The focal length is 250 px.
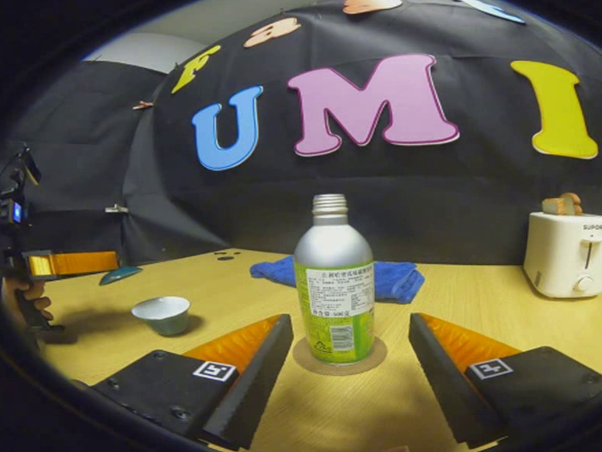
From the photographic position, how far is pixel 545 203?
279 mm

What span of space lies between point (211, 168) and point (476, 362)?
790 millimetres

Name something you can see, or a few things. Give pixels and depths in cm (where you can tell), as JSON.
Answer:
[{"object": "white toaster", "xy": [571, 255]}, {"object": "lid", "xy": [121, 275]}, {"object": "round brown coaster", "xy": [341, 368], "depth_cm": 20.9}, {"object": "open white teacup", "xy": [161, 314]}]

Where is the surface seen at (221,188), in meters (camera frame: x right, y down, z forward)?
(-0.256, -0.134, 0.746)

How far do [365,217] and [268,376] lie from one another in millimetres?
495

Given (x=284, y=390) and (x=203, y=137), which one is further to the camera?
(x=203, y=137)

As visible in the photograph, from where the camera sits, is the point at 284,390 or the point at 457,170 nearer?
the point at 284,390

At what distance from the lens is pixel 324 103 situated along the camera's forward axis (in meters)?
0.51

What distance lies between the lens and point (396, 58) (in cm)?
38.7

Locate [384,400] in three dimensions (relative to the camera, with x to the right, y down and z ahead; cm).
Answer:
(6.2, 17.2, 15.1)

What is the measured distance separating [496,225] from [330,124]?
0.45 m

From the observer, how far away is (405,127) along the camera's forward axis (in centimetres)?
43.4

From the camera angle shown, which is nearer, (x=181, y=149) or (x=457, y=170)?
(x=457, y=170)

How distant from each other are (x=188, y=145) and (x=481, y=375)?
0.94m

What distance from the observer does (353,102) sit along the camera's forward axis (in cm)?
47.3

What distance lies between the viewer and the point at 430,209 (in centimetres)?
46.8

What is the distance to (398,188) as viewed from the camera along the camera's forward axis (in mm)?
489

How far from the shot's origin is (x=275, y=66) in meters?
0.54
